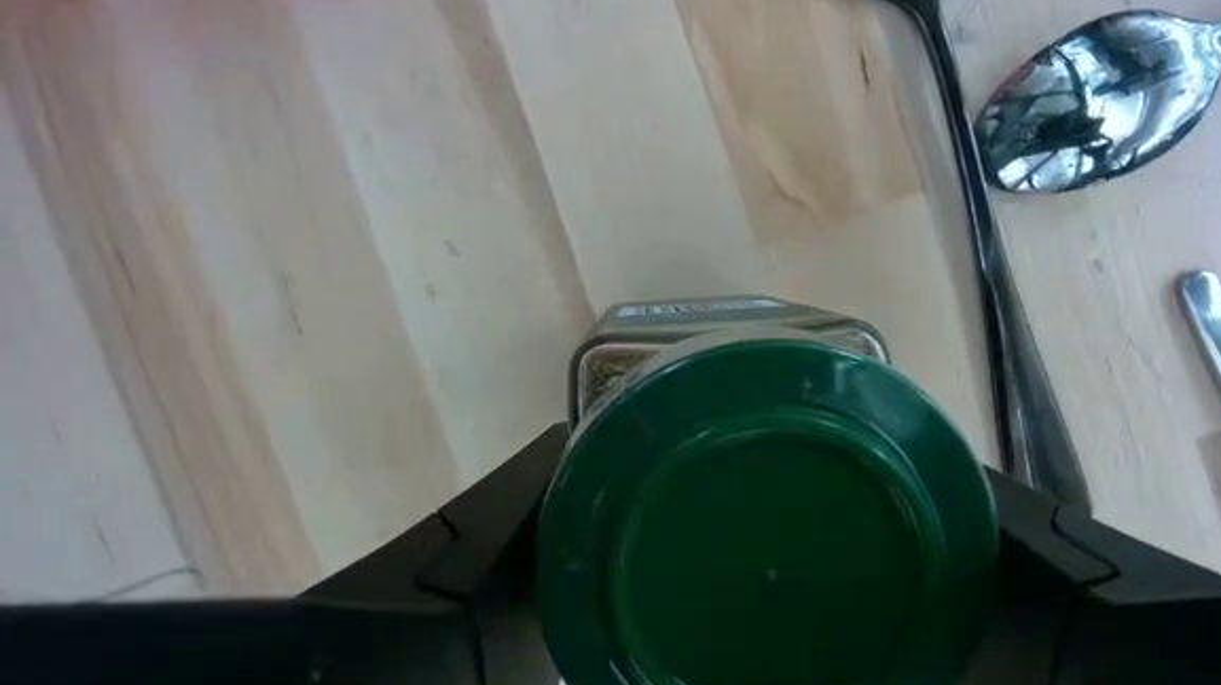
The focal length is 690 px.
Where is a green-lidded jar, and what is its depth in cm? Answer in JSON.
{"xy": [769, 548], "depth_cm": 6.8}
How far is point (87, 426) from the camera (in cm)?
17.4
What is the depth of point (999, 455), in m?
0.169
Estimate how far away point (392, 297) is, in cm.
17.0
